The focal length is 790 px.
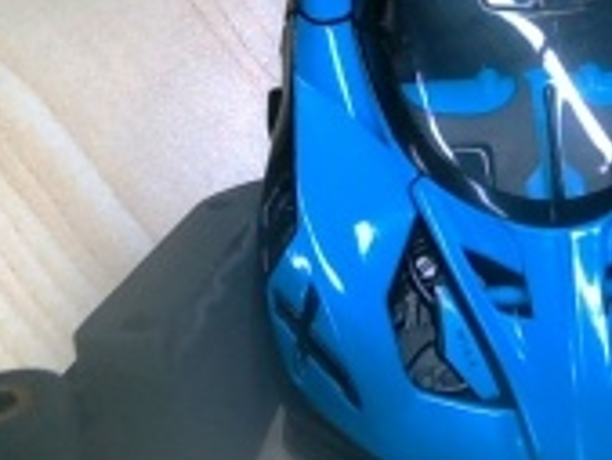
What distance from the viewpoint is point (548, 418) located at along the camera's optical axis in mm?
78

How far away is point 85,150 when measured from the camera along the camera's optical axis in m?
0.13

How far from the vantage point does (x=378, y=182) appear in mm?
90

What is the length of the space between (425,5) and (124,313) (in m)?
0.05

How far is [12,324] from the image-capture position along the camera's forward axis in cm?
11.9

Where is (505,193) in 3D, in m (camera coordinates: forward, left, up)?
(0.087, -0.022, 0.004)

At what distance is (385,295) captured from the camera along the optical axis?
0.280ft

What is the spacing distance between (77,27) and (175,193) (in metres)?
0.04

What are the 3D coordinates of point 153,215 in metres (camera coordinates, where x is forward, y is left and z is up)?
(0.123, 0.021, 0.002)

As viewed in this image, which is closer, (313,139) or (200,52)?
(313,139)

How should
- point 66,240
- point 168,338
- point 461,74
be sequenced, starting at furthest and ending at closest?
point 66,240, point 461,74, point 168,338

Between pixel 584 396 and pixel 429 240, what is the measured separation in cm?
2.4

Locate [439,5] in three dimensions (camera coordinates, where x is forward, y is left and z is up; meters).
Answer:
(0.094, -0.016, 0.028)

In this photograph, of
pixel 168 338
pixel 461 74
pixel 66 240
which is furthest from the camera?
pixel 66 240

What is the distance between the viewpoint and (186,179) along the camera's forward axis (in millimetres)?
124

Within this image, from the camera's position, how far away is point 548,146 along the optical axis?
8.7 centimetres

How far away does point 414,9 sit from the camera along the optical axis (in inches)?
3.77

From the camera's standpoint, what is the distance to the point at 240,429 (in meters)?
0.08

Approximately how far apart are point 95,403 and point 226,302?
0.049 ft

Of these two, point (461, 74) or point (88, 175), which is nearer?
point (461, 74)

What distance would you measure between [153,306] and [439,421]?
31 mm

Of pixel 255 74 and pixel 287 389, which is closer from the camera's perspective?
pixel 287 389

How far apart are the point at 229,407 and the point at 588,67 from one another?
55 millimetres
